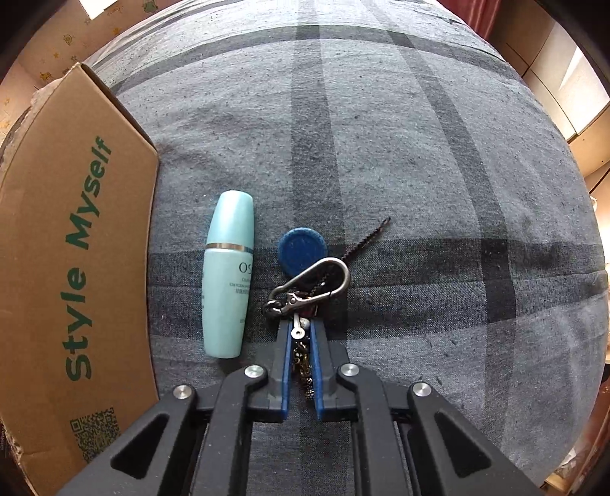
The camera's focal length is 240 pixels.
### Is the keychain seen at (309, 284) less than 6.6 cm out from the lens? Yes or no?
no

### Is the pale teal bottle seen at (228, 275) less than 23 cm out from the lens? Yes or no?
yes

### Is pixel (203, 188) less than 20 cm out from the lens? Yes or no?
yes

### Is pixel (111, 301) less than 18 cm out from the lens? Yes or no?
yes

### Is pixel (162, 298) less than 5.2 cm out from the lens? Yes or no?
no

